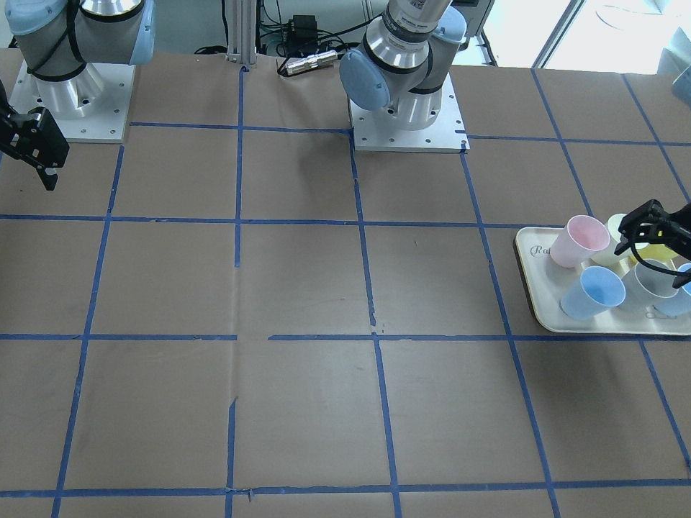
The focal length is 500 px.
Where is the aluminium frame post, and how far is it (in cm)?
(241, 48), 115.8 cm
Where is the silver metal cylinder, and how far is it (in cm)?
(294, 67), 116.7 cm
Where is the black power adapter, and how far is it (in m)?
(302, 28), 2.268 m
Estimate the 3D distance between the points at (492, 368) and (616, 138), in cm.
67.6
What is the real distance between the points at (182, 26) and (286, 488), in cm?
214.9
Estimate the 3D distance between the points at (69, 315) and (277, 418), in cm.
39.4
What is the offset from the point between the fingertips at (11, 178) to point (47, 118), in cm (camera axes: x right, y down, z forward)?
7.4, -4.6, -7.4
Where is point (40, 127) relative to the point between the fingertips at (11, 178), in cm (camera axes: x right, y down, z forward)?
7.3, -3.3, -8.6
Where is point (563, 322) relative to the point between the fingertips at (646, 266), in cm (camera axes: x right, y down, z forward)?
-4.3, 10.1, 14.2
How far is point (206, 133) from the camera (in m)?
1.084
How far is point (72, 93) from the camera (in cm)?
103.2
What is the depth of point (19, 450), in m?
0.747
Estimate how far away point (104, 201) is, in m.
0.980
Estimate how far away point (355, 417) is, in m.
0.796
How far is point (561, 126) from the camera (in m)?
1.147
